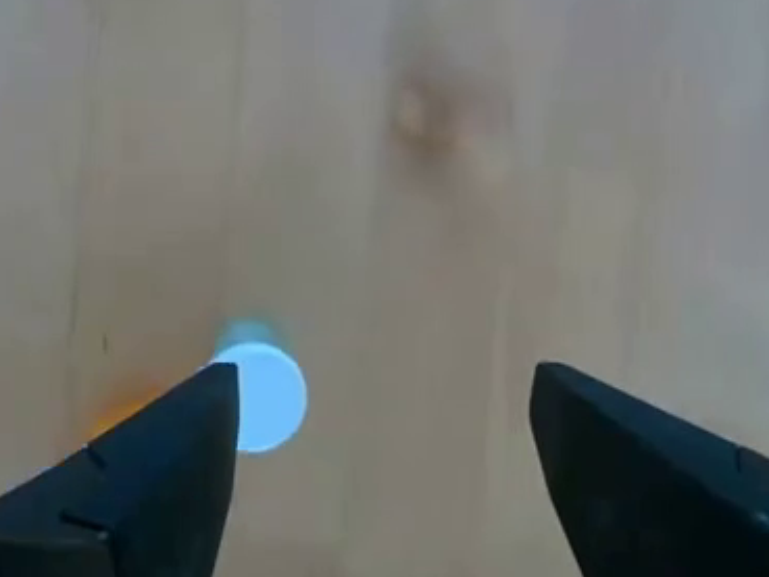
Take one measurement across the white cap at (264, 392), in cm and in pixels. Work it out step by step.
Real size ≈ 2.6 cm
Endpoints: (249, 342), (281, 445)
Size in pixels = √((281 − 249)² + (445 − 342)²) = 108 px
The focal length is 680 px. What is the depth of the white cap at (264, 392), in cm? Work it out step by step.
Distance from the camera = focal length × real size ÷ size in pixels = 680 × 2.6 ÷ 108 = 16.4 cm
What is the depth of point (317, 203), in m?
0.223
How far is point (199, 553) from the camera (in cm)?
8.5
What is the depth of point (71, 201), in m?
0.212
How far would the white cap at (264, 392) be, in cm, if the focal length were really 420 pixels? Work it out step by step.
Distance from the camera = focal length × real size ÷ size in pixels = 420 × 2.6 ÷ 108 = 10.1 cm
